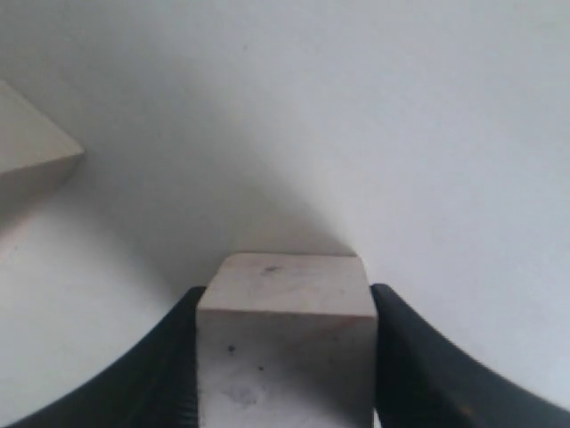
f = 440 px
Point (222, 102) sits 12cm from the camera.
